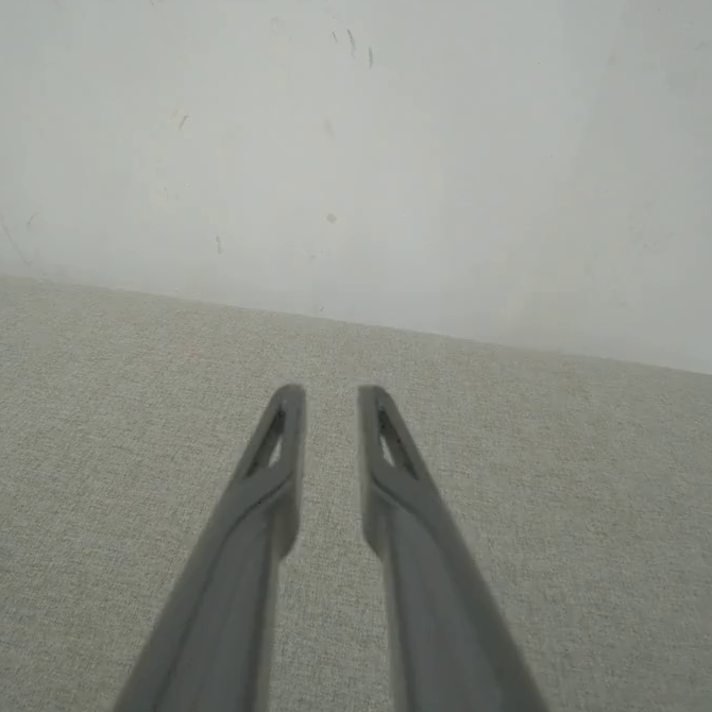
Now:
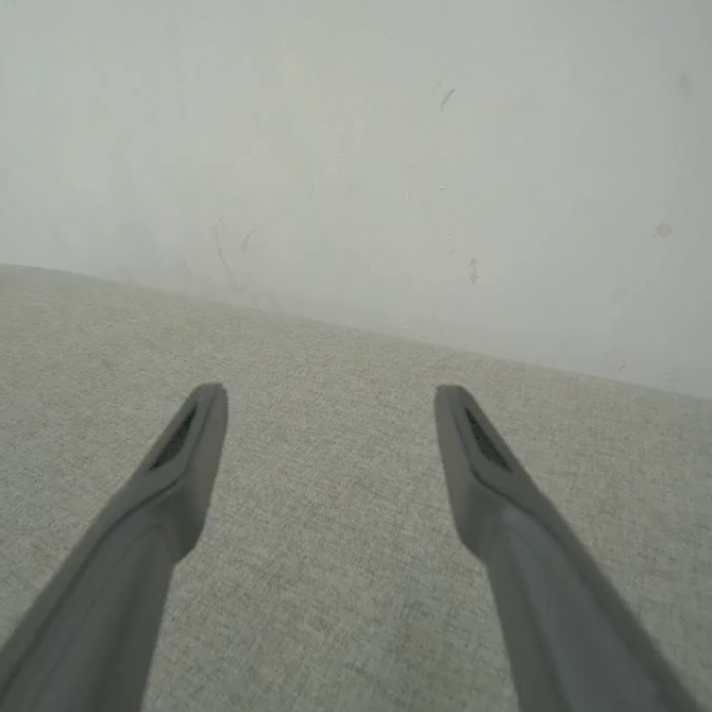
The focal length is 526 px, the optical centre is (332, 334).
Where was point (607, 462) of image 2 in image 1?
[265, 351]
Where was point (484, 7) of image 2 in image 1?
[201, 67]
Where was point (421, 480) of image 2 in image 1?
[161, 368]
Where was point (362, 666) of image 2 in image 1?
[125, 441]
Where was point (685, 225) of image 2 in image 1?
[337, 215]
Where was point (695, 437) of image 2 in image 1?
[316, 335]
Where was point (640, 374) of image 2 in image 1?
[327, 309]
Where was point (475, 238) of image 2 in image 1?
[214, 222]
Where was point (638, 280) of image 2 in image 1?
[317, 249]
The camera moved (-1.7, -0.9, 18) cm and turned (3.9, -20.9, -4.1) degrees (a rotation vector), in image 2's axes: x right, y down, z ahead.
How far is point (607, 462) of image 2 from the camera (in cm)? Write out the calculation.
In image 1: (265, 351)
Lens distortion: small
Corrected for the turn = (265, 351) rotated by (-3.9, 20.9, 4.1) degrees = (457, 390)
Parallax in x = 457 - 607 = -150 px
Pixels from centre = 457 - 332 = 125 px
Depth = (focal length * move right - pixels from centre * move ahead) / parallax = (526 * (-1.7) - 125 * 18) / (-150) = (-894.2 - 2250) / (-150) = -3144.2 / (-150) = 21.0 cm
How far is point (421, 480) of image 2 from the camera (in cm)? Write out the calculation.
In image 1: (161, 368)
Lens distortion: small
Corrected for the turn = (161, 368) rotated by (-3.9, 20.9, 4.1) degrees = (355, 397)
Parallax in y = 397 - 480 = -83 px
Pixels from centre = 397 - 334 = 63 px
Depth = (focal length * move down - pixels from centre * move ahead) / parallax = (526 * (-0.9) - 63 * 18) / (-83) = (-473.4 - 1134) / (-83) = -1607.4 / (-83) = 19.4 cm
